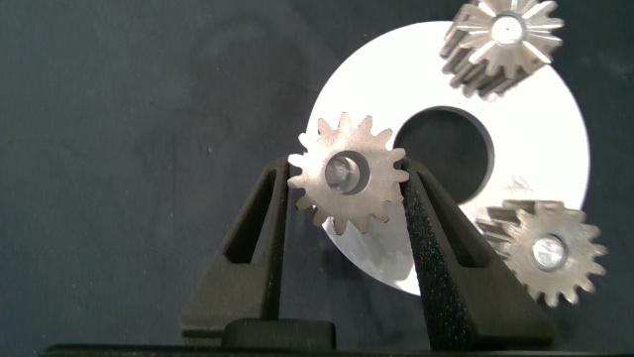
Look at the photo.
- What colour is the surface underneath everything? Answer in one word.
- Black
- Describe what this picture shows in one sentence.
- A gripper with two dark fingers holds a small metal gear over a pale ring-shaped plate that has two more gears on it.
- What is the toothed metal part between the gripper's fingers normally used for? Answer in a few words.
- Passing on rotation in a machine
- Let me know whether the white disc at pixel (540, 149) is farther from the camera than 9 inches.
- no
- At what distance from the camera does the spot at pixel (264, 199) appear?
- 4.0 inches
